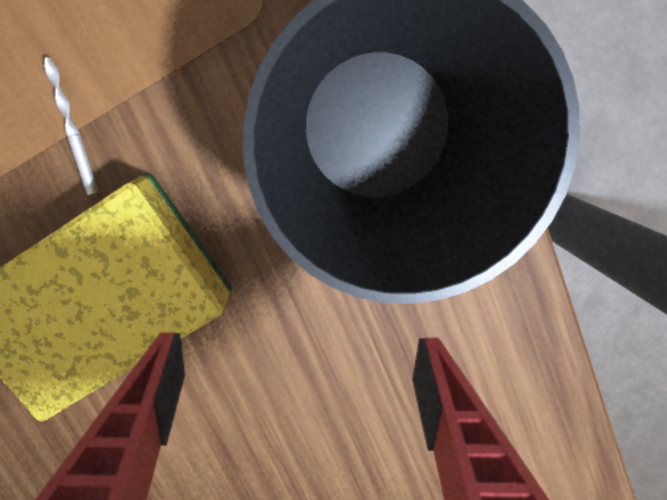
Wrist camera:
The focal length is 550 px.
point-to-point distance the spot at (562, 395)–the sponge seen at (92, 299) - 21.4cm.
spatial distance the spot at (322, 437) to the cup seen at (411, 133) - 14.8cm.
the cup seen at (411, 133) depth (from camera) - 22.5cm.
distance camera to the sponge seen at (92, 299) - 21.4cm.
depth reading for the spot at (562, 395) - 26.6cm.
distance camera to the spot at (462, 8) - 15.4cm.
